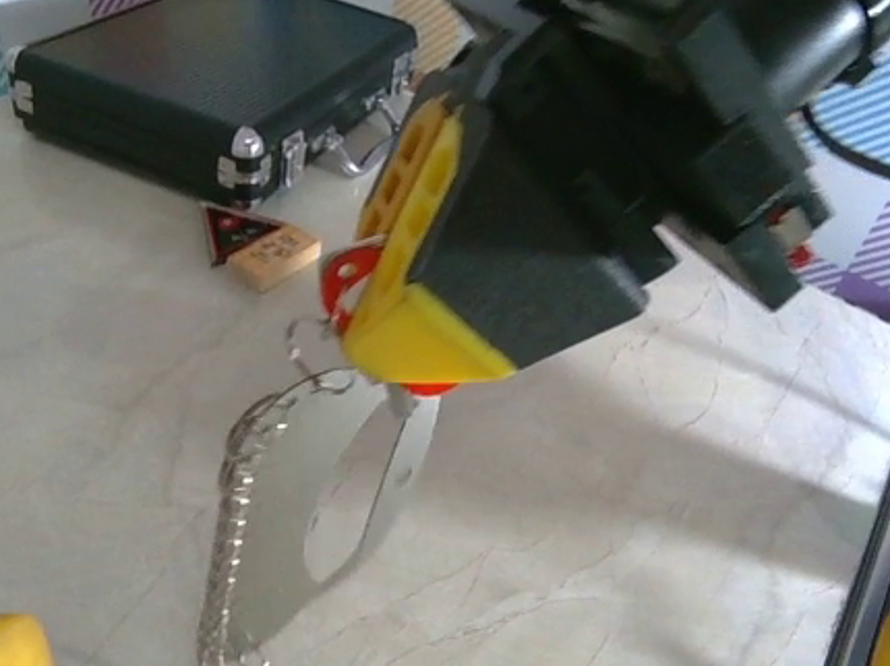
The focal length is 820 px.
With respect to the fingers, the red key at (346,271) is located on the left.
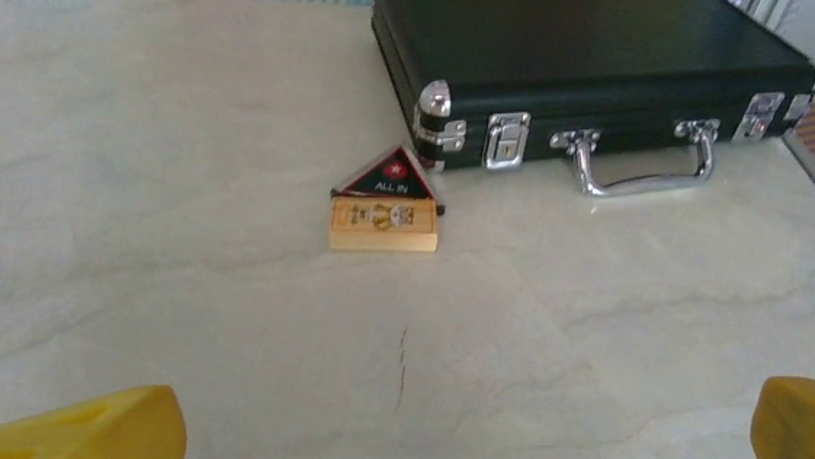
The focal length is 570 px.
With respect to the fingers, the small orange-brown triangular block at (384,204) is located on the left.
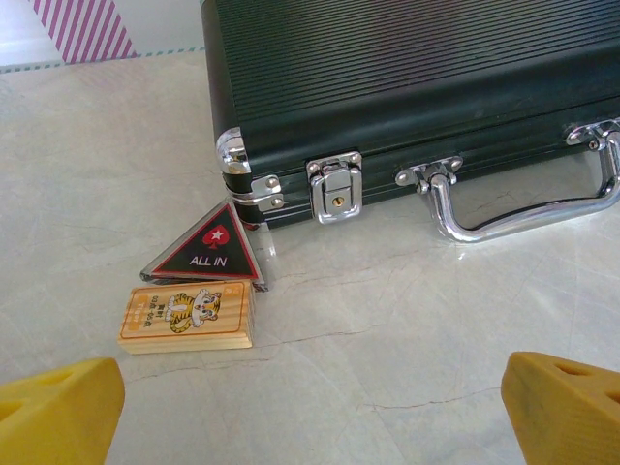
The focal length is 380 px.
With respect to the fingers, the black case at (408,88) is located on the right.
